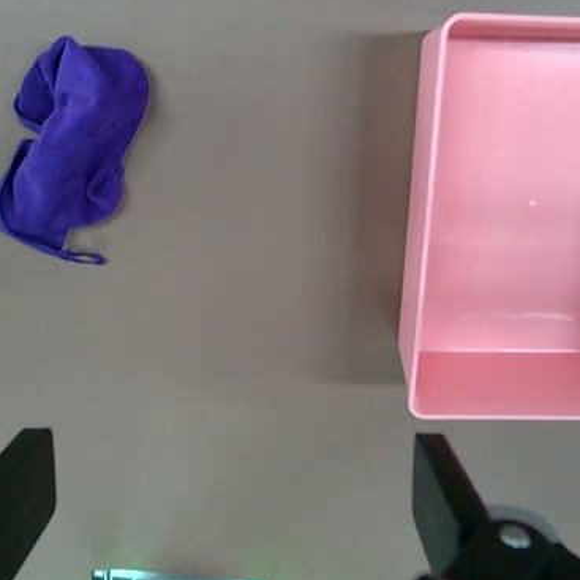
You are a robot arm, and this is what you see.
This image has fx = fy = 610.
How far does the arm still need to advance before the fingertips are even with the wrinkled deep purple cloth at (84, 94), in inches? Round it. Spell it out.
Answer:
thirteen inches
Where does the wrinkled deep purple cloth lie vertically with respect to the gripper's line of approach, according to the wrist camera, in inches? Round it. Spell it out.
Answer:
five inches up
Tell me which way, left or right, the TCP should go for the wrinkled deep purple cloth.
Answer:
left
